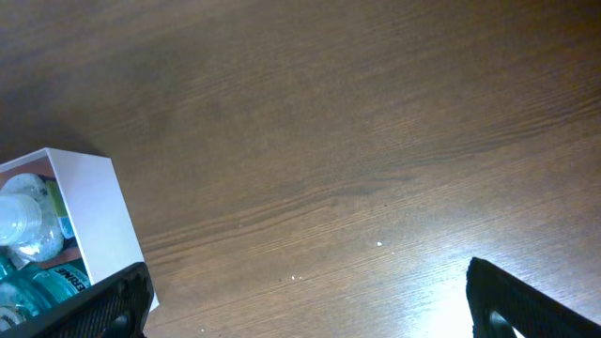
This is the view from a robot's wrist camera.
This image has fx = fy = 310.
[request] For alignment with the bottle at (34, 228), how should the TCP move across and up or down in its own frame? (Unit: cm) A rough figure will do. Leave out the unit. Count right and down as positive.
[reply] -23, 8
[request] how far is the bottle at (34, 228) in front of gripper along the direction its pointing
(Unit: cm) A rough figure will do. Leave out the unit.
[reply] 14
